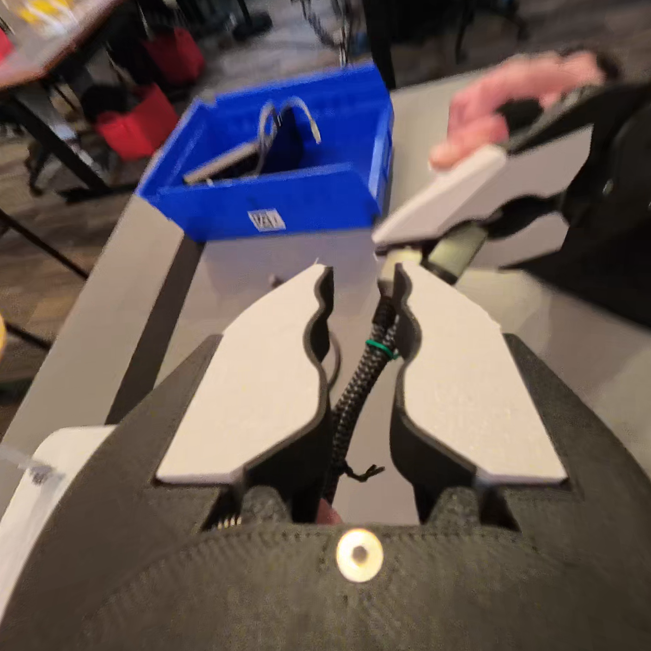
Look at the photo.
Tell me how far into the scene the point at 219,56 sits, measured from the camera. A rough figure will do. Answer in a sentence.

It's roughly 3.13 m from the lens.

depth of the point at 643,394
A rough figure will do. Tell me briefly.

Estimated at 0.27 m.

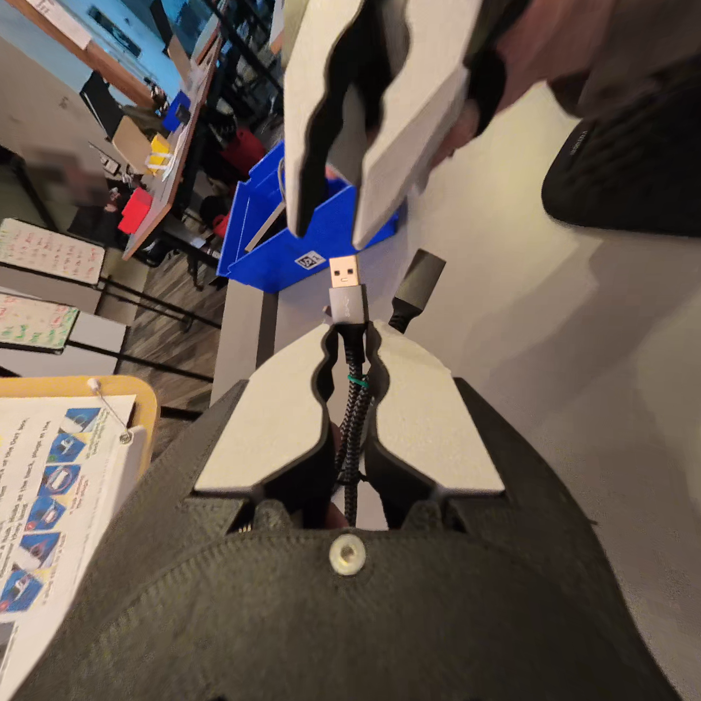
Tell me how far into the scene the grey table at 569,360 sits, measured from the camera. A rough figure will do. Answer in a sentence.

It's roughly 0.23 m from the lens.

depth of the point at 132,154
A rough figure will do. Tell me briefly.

Estimated at 2.01 m.

